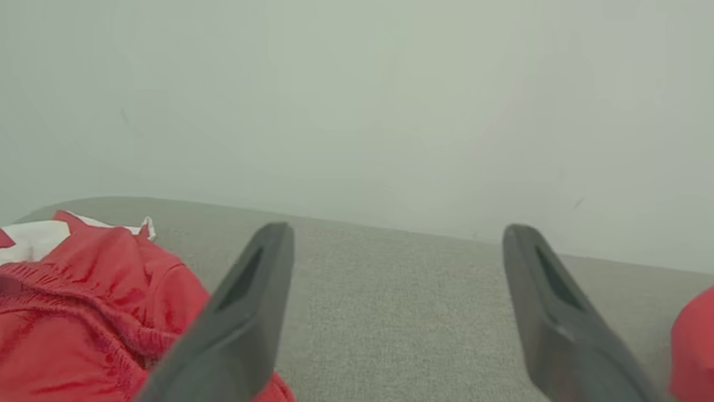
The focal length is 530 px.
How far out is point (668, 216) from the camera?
0.694 metres

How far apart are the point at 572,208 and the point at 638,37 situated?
0.732 feet

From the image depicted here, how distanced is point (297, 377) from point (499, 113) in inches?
18.32

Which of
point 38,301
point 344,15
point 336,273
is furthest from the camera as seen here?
point 344,15

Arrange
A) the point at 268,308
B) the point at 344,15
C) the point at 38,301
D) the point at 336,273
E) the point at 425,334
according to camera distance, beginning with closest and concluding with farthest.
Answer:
the point at 268,308 → the point at 38,301 → the point at 425,334 → the point at 336,273 → the point at 344,15

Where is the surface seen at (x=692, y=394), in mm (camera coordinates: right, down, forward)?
(183, 106, 273)

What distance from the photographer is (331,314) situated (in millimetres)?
362

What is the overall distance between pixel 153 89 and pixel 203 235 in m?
0.294

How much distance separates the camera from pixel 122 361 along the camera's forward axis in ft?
0.875

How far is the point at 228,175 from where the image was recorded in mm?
705

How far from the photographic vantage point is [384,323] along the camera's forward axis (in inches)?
14.09

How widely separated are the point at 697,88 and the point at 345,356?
0.582 metres

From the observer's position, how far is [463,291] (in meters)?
0.410

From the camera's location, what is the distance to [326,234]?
494 millimetres

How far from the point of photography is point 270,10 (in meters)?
0.632

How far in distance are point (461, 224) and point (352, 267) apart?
31.8 cm

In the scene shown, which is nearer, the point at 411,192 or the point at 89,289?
the point at 89,289

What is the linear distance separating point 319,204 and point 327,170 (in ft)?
0.163

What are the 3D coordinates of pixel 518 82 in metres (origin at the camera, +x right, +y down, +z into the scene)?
(0.198, -0.145, 0.644)

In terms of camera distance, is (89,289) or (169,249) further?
(169,249)

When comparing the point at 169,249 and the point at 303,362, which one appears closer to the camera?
the point at 303,362

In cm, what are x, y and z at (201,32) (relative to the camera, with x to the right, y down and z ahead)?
(-18.4, -20.1, 64.5)

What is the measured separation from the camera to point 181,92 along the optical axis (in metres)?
0.671
